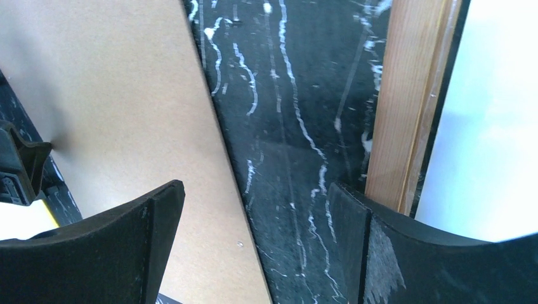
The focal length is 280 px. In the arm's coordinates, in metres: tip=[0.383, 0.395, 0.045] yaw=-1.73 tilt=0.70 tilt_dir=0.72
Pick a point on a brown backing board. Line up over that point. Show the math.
Brown backing board: at (422, 19)
Going straight down, the gripper lands at: (277, 168)
Gap right in the picture ≈ 0.063 m
Gap up in the picture ≈ 0.082 m
Picture right, in the arm's axes = (cos(yaw), sin(yaw)) = (cos(-1.73), sin(-1.73)) = (-0.159, -0.987)
Picture up, in the arm's axes = (-sin(yaw), cos(yaw)) = (0.987, -0.159)
Move = gap right · picture right + gap up · picture up = 0.063 · (-0.159, -0.987) + 0.082 · (0.987, -0.159) = (0.071, -0.075) m
Target = tip + move = (0.383, 0.395) + (0.071, -0.075) = (0.454, 0.320) m
Length of the move = √(0.071² + (-0.075)²) = 0.103 m
Lined up before the move (within 0.02 m)? 0.103 ≥ 0.02, so no
